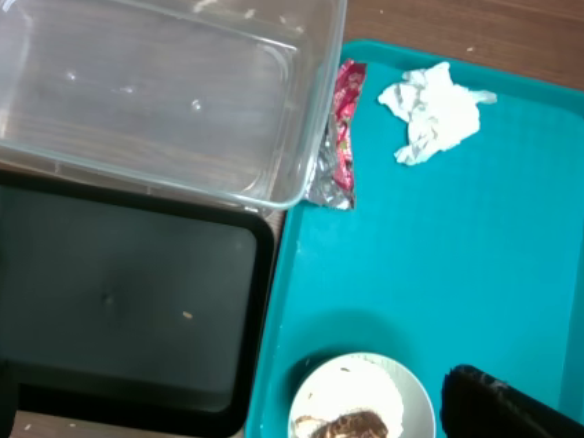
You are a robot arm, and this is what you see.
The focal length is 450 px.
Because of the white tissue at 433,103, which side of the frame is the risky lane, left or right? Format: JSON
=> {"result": "right"}
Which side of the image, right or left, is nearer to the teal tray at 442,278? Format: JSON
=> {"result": "right"}
